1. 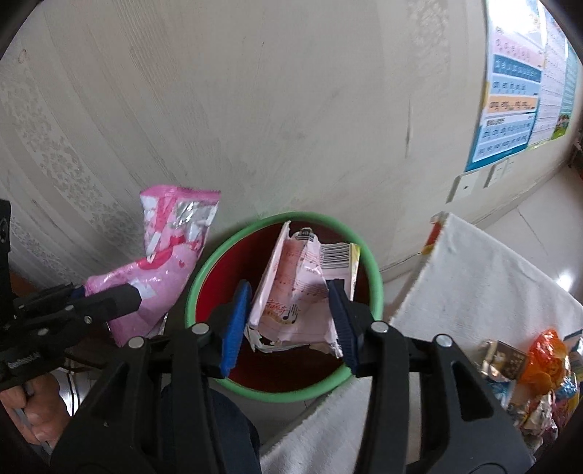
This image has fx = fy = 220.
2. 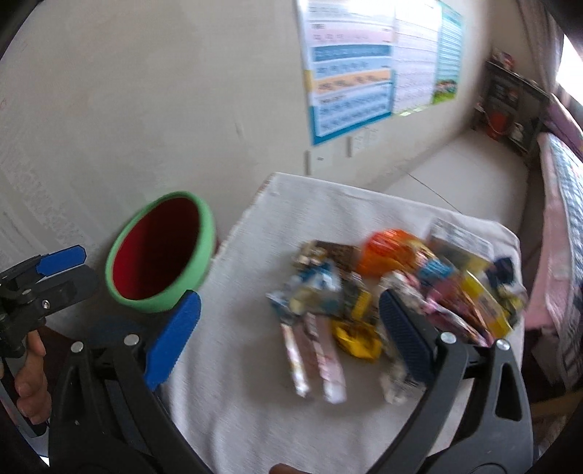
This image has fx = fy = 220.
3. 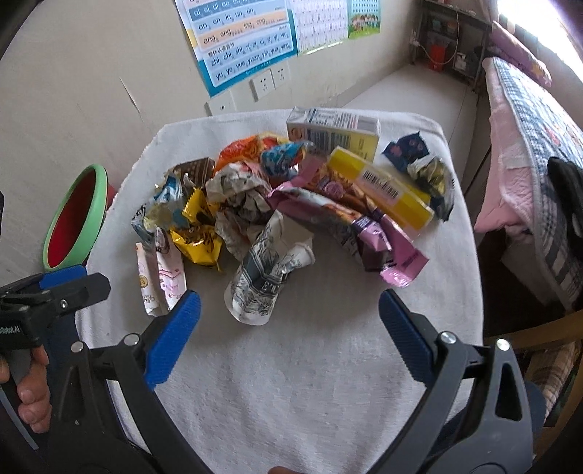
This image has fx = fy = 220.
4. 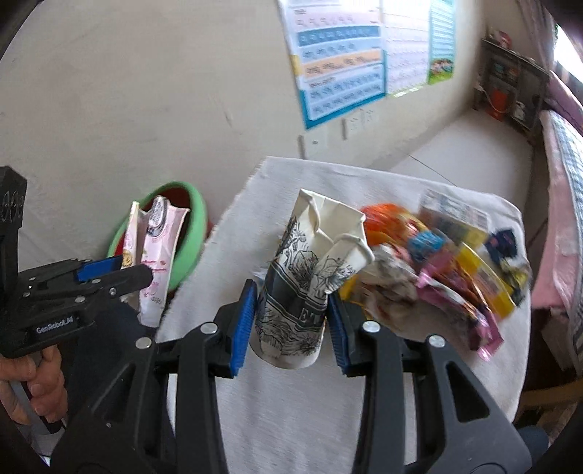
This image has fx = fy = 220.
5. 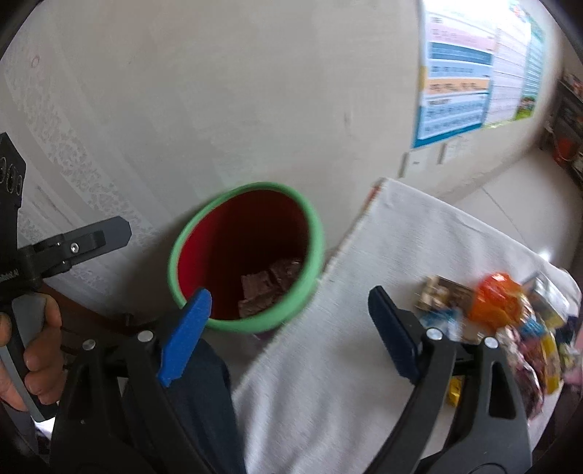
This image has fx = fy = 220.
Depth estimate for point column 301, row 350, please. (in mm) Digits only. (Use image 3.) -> 178
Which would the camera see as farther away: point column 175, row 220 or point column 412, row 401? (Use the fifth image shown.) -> point column 175, row 220
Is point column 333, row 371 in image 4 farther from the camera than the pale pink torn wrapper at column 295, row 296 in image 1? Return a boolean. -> True
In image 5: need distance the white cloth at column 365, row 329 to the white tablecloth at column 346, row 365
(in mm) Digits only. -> 51
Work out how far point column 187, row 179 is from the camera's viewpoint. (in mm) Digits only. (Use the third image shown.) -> 216
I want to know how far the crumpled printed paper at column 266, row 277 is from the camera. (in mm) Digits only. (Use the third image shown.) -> 186
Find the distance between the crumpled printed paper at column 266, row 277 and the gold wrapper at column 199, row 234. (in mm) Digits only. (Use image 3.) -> 89
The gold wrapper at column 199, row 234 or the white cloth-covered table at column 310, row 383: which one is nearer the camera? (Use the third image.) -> white cloth-covered table
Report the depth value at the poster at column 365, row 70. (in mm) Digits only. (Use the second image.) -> 517
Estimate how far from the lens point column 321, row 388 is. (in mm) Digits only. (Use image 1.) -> 176
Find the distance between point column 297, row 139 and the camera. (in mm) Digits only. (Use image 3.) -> 265
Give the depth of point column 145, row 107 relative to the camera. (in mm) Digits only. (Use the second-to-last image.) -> 323
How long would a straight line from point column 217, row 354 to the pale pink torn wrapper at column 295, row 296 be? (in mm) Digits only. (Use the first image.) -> 57
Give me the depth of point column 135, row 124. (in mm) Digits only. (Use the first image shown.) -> 186
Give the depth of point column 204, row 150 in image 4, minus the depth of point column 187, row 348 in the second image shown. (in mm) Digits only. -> 215
